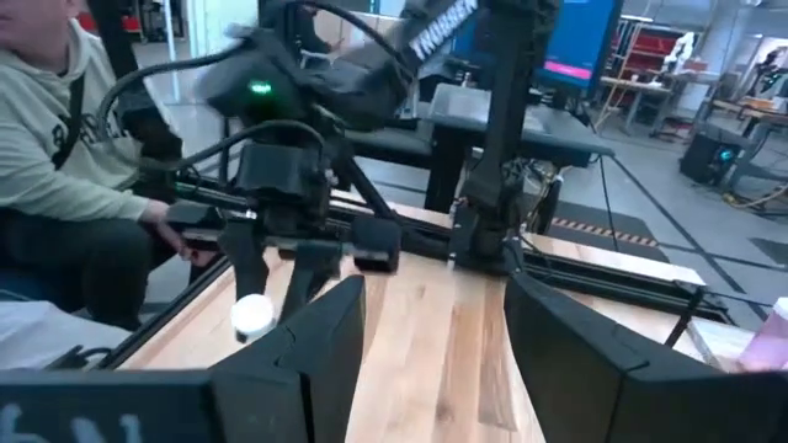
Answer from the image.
Does the bottle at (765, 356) fall inside a 45 cm radius around the gripper's fingertips?
a. Yes b. No
Answer:
a. Yes
For the bottle, the stationary target, which direction must the white cap at (253, 320) be moved horizontally in the image?
a. right b. left
Answer:
a. right
Which way in the image should the gripper move, vertically, to close in on the white cap at (253, 320)? Select up or down.
a. down b. up
Answer:
a. down
